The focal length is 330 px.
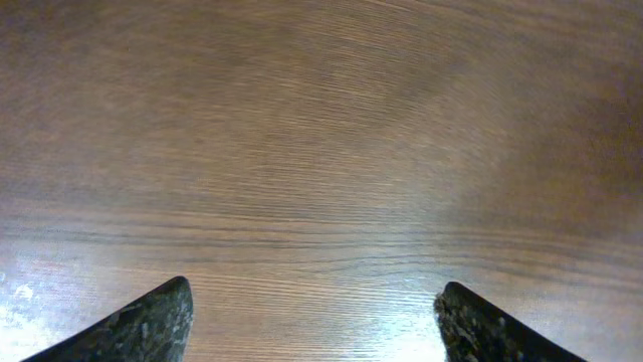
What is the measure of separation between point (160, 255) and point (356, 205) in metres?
0.124

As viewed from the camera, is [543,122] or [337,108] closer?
[337,108]

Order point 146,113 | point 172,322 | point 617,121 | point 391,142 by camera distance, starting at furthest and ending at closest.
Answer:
point 617,121, point 391,142, point 146,113, point 172,322

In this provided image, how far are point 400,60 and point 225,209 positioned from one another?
0.140 metres

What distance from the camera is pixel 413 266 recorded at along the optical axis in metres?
0.226

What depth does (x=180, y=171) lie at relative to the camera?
190 millimetres

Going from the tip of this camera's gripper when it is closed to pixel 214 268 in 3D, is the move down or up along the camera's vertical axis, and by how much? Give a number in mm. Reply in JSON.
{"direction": "down", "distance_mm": 21}

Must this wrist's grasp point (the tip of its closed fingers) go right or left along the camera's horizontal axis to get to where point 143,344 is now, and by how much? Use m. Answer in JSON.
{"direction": "left", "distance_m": 0.037}

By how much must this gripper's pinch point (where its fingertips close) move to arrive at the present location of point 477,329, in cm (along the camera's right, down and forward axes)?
(3.7, 0.1, -1.9)

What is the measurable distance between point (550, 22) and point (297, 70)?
169mm

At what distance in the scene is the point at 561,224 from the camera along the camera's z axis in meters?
0.240

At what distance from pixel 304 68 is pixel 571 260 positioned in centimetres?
24.4

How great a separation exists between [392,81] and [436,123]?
0.040 metres

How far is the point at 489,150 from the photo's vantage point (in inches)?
8.64

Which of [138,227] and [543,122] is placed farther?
[543,122]

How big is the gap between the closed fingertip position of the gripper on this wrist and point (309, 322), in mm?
139

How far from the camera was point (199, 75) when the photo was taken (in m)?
0.183

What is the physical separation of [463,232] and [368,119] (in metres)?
0.105

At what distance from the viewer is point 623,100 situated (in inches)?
9.04

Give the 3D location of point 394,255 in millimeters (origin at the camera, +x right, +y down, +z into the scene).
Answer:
(49, 50, 222)

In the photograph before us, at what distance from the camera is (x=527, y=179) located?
0.749ft

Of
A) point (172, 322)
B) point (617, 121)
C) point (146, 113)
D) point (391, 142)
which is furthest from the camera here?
point (617, 121)

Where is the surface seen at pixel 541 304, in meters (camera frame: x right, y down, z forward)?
(0.169, 0.095, 0.249)

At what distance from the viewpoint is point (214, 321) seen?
0.687 feet

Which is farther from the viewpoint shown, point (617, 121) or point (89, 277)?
point (617, 121)

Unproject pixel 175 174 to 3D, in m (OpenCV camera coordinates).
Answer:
(-0.086, -0.004, 0.190)

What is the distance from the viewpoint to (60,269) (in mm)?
189
